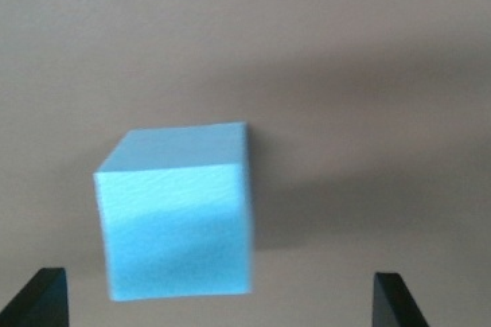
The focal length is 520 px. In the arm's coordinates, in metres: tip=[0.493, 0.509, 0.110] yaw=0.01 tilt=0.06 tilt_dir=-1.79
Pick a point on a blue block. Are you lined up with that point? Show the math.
Blue block: at (172, 185)
Going straight down, the gripper lands at: (231, 227)
Gap right in the image ≈ -0.023 m
Gap up in the image ≈ 0.017 m
Image right, in the arm's axes = (cos(yaw), sin(yaw)) = (cos(0.01), sin(0.01)) = (1.000, 0.010)
Image up, in the arm's axes = (-sin(yaw), cos(yaw)) = (-0.010, 1.000)
Move = gap right × image right + gap up × image up = -0.023 × (1.000, 0.010) + 0.017 × (-0.010, 1.000) = (-0.023, 0.017) m
Goal = tip + move = (0.493, 0.509) + (-0.023, 0.017) = (0.470, 0.526) m
Length of the move = √((-0.023)² + 0.017²) = 0.029 m
Lined up (within 0.02 m)? 0.029 ≥ 0.02, so no
